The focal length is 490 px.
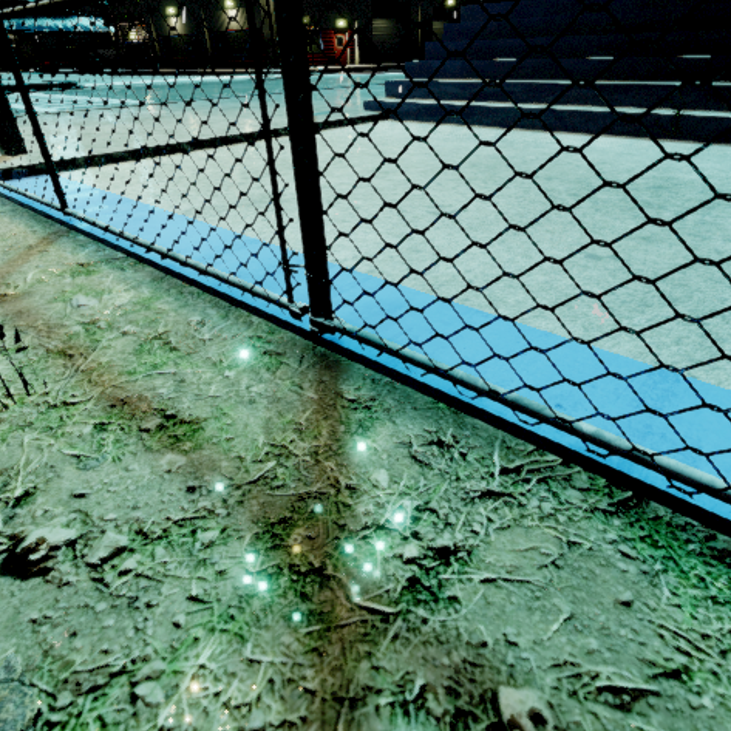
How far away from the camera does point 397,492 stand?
1161 millimetres

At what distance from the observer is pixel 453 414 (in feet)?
4.54

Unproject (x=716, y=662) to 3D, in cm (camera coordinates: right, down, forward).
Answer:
(58, 49, 81)

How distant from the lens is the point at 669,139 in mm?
4784

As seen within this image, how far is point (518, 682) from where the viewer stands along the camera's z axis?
81 cm

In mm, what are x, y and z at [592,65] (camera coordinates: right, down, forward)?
(2825, -3731, 5806)

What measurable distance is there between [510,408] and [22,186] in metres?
4.39

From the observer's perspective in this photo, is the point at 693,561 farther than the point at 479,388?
No

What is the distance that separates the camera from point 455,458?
124 cm

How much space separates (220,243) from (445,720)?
2342 mm

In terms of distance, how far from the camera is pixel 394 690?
0.82 meters

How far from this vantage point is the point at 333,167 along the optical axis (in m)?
4.18

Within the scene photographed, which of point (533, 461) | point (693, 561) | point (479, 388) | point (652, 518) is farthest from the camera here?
point (479, 388)

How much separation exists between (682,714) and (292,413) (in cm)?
104

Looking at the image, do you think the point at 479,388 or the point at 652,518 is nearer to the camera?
the point at 652,518

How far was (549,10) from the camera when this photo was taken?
713 centimetres

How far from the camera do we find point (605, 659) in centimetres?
83

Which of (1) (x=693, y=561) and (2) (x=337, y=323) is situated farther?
(2) (x=337, y=323)

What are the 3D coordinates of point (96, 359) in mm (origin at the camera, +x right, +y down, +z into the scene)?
(-915, -27, 1749)

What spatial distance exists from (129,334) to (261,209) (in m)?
1.54

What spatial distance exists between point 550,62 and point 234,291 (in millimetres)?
6195

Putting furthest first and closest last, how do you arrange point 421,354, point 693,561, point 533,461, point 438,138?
point 438,138 > point 421,354 > point 533,461 > point 693,561

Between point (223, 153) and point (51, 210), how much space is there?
2115mm
